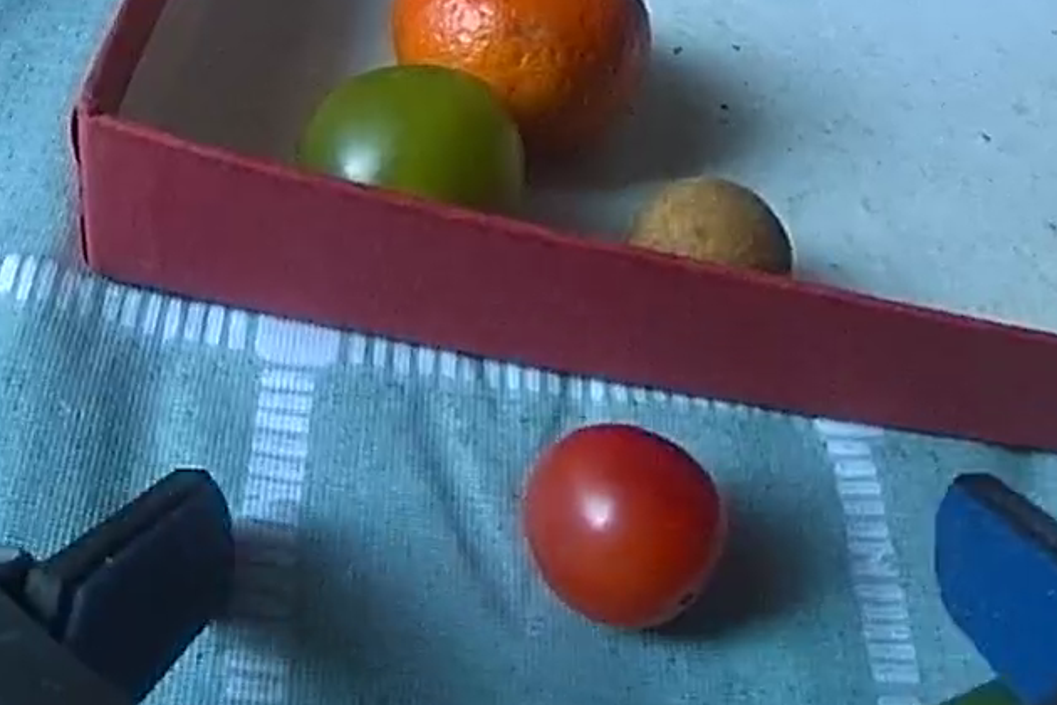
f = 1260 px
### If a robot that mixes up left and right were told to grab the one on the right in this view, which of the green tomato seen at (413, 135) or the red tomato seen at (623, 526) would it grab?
the green tomato

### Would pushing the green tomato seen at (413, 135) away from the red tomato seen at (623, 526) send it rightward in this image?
no

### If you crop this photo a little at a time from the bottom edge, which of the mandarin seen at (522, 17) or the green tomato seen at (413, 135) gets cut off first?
the green tomato

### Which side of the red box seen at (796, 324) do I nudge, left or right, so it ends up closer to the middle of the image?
right

